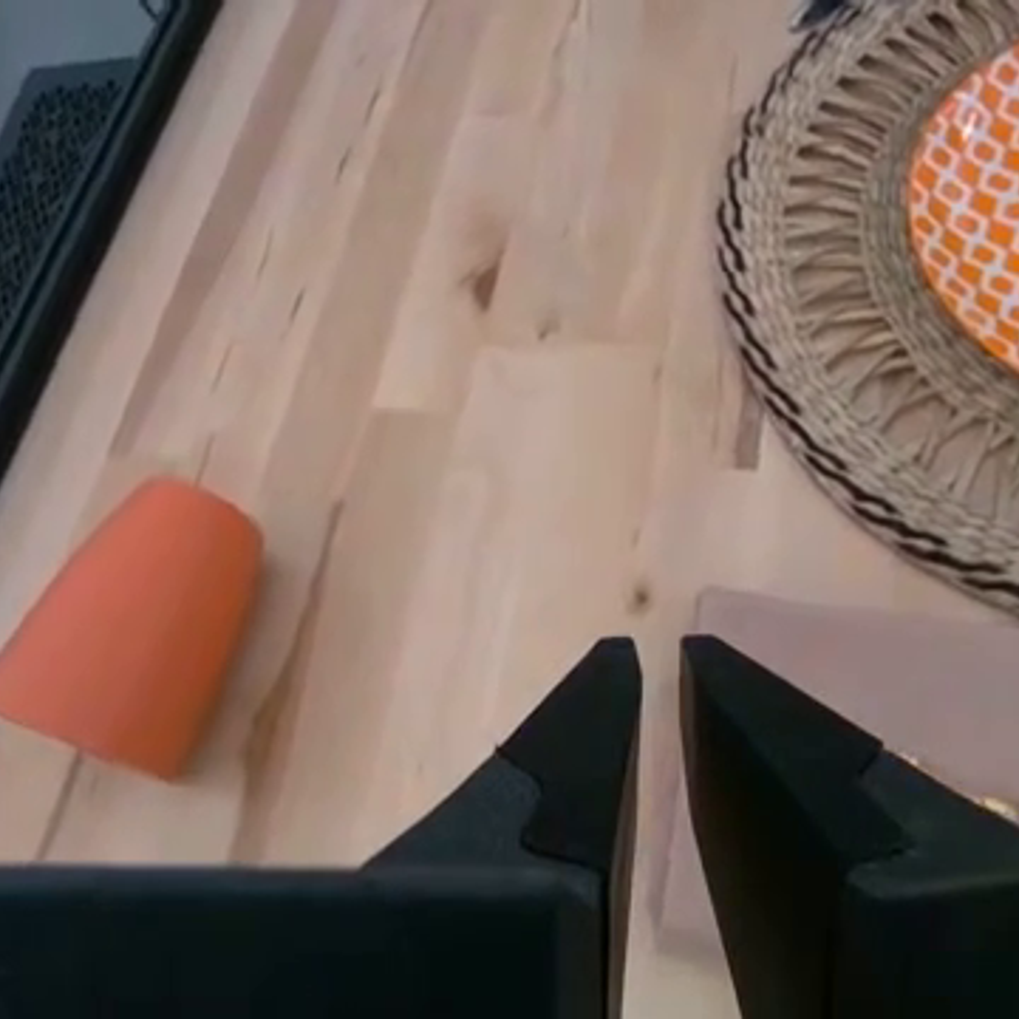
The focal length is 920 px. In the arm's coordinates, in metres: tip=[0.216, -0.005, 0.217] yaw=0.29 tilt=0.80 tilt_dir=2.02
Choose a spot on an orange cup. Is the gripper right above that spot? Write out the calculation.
Orange cup: pixel (103, 677)
Spot straight below the gripper: (712, 852)
Gap right in the picture ≈ -0.211 m
Gap up in the picture ≈ 0.057 m
Picture right, in the arm's axes = (cos(yaw), sin(yaw)) = (cos(0.29), sin(0.29)) = (0.958, 0.286)
Picture up, in the arm's axes = (-sin(yaw), cos(yaw)) = (-0.286, 0.958)
Move = gap right × picture right + gap up × picture up = -0.211 × (0.958, 0.286) + 0.057 × (-0.286, 0.958) = (-0.218, -0.006) m
Goal = tip + move = (0.216, -0.005) + (-0.218, -0.006) = (-0.002, -0.011) m
Distance to move = √((-0.218)² + (-0.006)²) = 0.218 m
Lined up (within 0.02 m)? 0.218 ≥ 0.02, so no
